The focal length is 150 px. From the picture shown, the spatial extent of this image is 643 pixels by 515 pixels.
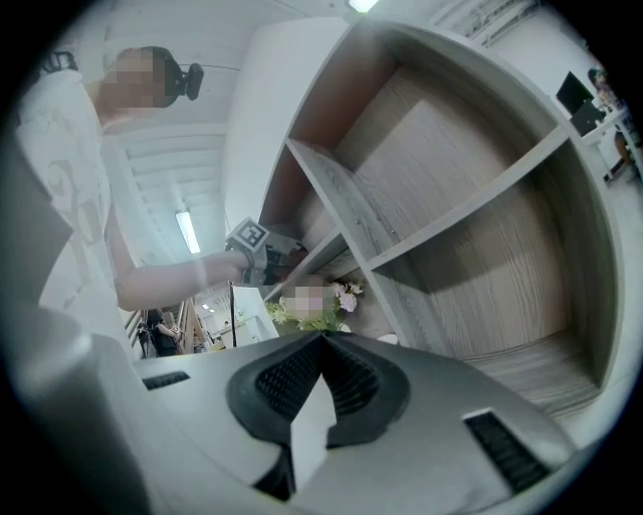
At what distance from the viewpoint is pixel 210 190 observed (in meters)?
1.840

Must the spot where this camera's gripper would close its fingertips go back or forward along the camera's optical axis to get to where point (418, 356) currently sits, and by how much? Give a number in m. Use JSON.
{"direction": "back", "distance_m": 0.047}

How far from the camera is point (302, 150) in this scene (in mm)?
254

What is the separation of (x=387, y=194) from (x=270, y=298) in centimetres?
55.8

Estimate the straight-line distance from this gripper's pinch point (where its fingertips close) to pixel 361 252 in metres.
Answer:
0.123

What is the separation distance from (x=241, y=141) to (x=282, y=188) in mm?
897

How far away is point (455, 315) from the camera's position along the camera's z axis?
0.221 meters

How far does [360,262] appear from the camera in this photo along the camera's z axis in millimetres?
203

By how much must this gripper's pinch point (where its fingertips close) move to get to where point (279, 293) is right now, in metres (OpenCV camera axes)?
(-0.147, 0.089, 0.422)

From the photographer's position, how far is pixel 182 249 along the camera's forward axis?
243.4 cm

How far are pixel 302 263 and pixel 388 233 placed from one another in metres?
0.180

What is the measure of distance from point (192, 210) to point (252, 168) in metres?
2.022

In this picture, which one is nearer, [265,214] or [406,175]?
[406,175]

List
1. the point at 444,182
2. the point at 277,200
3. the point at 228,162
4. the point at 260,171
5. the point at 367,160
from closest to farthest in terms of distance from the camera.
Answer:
the point at 444,182 < the point at 367,160 < the point at 277,200 < the point at 260,171 < the point at 228,162

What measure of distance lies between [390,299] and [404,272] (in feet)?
0.251

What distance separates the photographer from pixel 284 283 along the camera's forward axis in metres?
0.405

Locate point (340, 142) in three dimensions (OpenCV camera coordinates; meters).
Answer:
(0.042, -0.266, 0.312)

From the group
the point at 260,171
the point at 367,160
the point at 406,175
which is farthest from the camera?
the point at 260,171

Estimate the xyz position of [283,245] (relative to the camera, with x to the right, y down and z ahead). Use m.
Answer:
(-0.134, -0.028, 0.517)

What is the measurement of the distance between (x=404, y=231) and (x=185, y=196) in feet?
8.703

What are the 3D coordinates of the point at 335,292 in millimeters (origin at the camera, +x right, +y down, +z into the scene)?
(33, 99, 385)

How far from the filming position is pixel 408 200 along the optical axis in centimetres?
24.7

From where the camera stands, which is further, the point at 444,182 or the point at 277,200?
the point at 277,200

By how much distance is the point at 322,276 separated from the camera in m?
0.474

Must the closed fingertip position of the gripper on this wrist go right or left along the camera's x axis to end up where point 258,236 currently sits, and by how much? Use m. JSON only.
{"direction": "left", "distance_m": 0.136}

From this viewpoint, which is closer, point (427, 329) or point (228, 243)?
point (427, 329)

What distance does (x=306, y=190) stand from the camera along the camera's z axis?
1.445 ft
